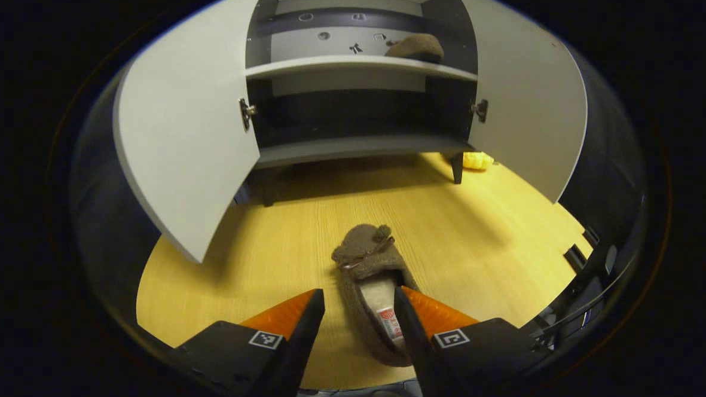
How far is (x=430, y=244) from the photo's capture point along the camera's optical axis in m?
0.29

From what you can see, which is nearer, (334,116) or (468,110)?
(468,110)

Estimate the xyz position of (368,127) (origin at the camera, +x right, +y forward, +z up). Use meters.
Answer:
(0.039, 0.460, 0.207)

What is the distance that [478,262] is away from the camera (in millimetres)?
248

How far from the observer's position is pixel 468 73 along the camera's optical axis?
0.837 feet

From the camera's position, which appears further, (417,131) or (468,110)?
(417,131)

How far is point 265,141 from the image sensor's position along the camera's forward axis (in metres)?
0.40

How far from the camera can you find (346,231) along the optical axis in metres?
0.33

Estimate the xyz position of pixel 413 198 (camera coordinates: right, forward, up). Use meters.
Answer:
(0.131, 0.400, -0.001)

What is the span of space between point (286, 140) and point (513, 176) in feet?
2.30

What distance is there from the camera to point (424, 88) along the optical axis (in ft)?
1.69

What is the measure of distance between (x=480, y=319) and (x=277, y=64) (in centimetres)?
53.0

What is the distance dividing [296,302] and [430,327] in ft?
0.30

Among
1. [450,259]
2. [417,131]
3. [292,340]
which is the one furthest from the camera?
[417,131]

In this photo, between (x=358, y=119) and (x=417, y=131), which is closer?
(x=417, y=131)

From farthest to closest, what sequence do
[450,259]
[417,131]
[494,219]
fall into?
[417,131], [494,219], [450,259]

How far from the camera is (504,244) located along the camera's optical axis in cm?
26.9

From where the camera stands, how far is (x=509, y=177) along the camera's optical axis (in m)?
0.47

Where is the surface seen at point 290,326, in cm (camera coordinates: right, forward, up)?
(-3.7, 8.4, -8.4)

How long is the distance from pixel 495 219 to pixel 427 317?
354 millimetres

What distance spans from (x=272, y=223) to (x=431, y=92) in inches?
23.69

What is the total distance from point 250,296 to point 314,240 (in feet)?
0.50

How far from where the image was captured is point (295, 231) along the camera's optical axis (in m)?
0.33
